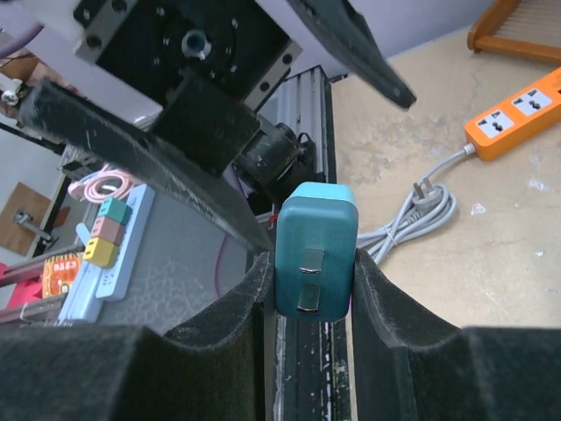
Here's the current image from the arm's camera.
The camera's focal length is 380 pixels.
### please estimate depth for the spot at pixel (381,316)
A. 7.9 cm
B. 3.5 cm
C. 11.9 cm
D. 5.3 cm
A

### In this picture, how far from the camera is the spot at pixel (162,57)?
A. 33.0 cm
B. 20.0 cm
B

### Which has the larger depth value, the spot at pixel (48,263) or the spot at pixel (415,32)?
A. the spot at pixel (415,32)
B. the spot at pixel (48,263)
B

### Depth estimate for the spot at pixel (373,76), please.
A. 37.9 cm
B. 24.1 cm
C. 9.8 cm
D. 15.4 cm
D

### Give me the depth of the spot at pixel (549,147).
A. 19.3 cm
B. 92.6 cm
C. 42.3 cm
C

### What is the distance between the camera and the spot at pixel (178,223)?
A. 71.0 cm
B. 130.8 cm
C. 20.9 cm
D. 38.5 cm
A

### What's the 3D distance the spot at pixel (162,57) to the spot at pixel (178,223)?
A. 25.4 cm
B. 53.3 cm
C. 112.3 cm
B

